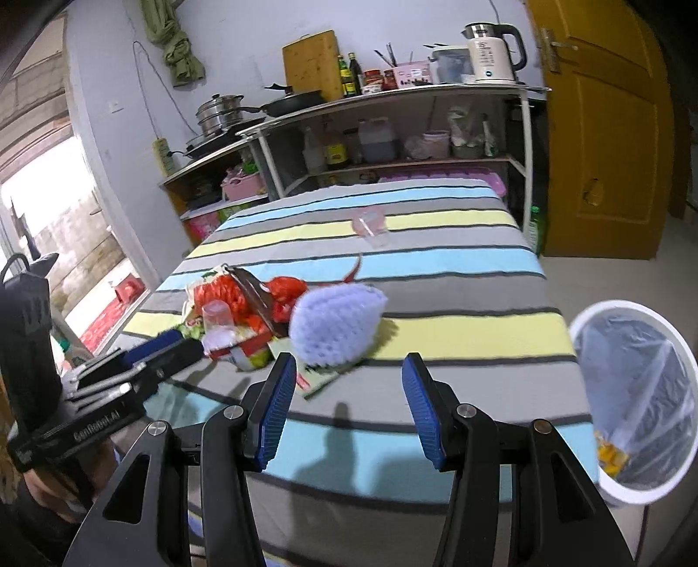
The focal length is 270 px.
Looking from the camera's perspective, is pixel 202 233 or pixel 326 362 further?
pixel 202 233

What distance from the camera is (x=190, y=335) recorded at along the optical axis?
247 mm

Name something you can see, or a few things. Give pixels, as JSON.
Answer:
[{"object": "clear liner", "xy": [632, 392]}]

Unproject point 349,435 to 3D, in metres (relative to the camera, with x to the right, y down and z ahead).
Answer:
(0.001, 0.093, 0.158)

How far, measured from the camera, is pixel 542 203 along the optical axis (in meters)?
0.871

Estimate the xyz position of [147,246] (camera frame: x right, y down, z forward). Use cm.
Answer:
(-109.7, -25.9, 115.9)

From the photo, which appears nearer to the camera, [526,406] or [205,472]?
[205,472]

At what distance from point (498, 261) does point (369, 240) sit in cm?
16.7

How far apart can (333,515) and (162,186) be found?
1628 millimetres

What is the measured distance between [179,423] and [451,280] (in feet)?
0.953

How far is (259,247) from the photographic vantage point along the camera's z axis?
41.6 centimetres

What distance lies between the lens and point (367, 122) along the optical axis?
104.6 centimetres

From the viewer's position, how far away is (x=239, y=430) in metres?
0.068

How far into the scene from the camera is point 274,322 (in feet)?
0.749

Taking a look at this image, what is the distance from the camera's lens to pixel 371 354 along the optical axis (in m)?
0.207

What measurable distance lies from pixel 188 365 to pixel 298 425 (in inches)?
3.43

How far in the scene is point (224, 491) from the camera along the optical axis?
0.144 ft

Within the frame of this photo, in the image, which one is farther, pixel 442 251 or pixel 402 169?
pixel 402 169
